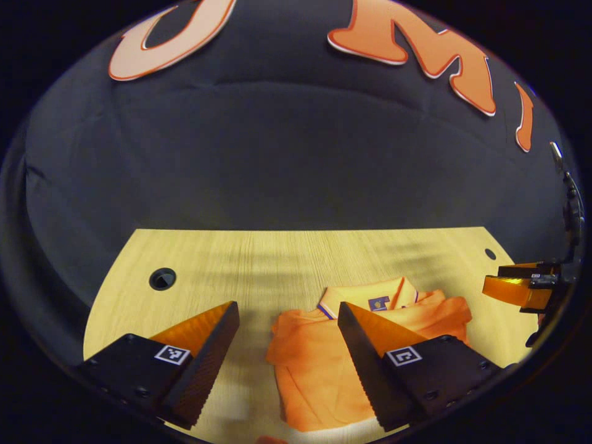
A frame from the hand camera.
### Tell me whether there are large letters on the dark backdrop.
Yes, there are large letters along the top of the backdrop.

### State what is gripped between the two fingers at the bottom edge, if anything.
nothing

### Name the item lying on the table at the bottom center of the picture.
an orange polo shirt

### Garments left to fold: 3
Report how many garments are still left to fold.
There are 3 garments left to fold.

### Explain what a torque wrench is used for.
A torque wrench is used to tighten bolts or nuts to a specific torque.

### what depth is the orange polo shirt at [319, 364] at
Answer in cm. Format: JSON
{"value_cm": 19.8}

